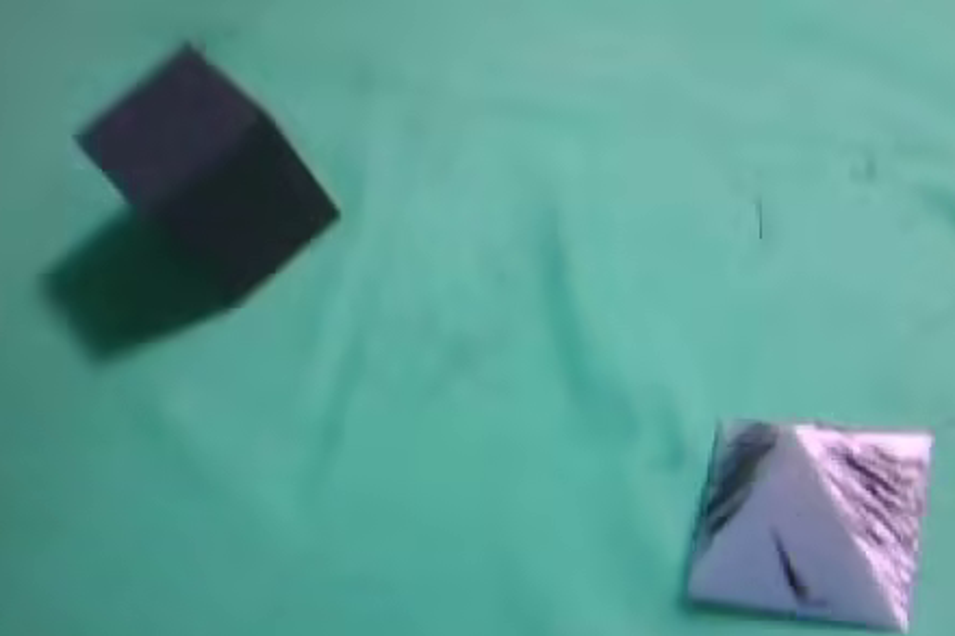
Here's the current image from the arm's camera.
If this photo were printed and then turned round through a half circle, which side would the pyramid be on, left or right?
Answer:
left
If the items were numbered upward starting from the bottom of the picture, which of the pyramid or the cube seen at x=192, y=153 gets the smaller number?
Answer:
the pyramid
If this photo were cropped to just its right half, would most of the pyramid survive the crop?
Answer:
yes
